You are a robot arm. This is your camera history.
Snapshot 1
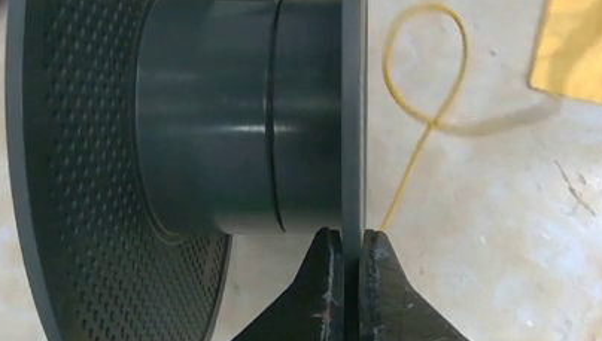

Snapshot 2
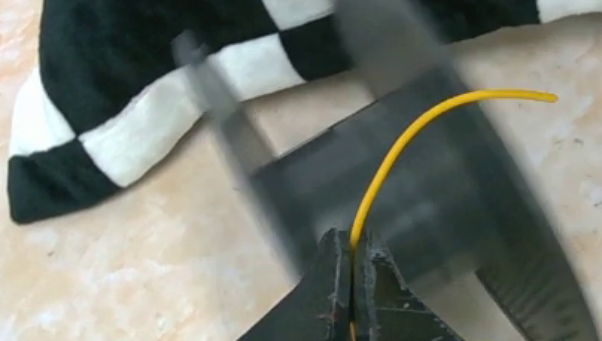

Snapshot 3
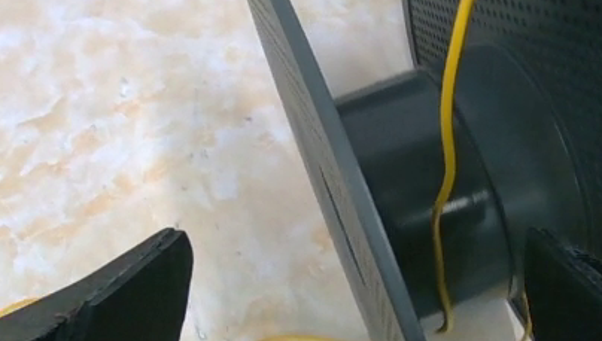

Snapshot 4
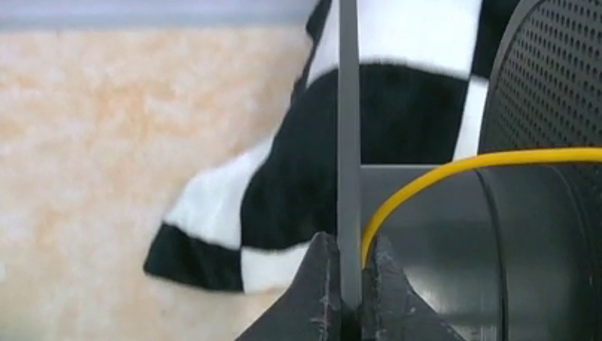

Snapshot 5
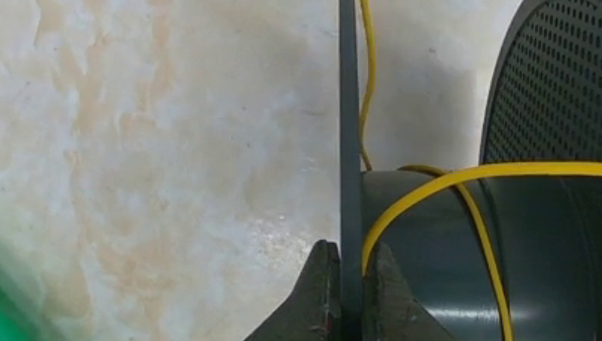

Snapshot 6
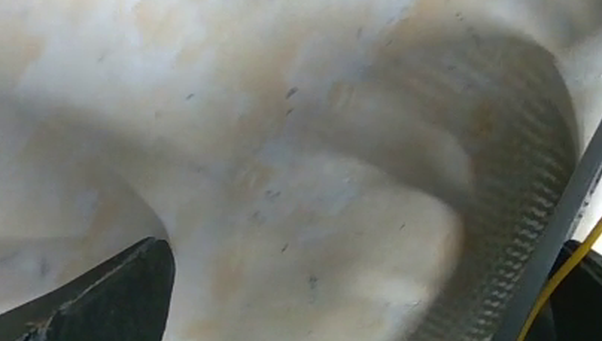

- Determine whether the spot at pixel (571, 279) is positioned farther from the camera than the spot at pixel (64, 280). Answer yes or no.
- no
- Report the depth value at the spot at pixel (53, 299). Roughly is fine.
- roughly 11cm
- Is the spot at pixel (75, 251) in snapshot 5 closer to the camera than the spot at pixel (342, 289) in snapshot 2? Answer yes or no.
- no
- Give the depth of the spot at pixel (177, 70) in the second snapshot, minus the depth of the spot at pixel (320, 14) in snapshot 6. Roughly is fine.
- 25cm
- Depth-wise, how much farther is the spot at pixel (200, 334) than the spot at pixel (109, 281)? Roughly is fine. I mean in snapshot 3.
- roughly 19cm
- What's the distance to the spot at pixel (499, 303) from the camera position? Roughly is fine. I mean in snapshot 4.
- roughly 17cm
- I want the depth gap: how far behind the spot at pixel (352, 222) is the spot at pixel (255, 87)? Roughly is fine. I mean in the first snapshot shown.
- roughly 5cm
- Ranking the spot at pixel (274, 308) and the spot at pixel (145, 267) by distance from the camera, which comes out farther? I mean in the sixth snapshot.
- the spot at pixel (274, 308)
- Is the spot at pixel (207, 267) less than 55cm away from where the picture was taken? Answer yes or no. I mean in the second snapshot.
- yes
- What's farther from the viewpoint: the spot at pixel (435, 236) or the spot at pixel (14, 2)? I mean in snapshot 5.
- the spot at pixel (14, 2)
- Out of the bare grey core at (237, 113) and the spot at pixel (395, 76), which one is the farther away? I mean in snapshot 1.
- the spot at pixel (395, 76)
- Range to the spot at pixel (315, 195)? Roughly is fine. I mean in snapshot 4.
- roughly 47cm
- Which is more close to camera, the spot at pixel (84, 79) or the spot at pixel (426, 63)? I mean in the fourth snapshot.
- the spot at pixel (426, 63)
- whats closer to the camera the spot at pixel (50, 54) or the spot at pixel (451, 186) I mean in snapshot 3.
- the spot at pixel (451, 186)
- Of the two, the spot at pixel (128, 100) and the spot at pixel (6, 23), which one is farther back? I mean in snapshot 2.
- the spot at pixel (6, 23)
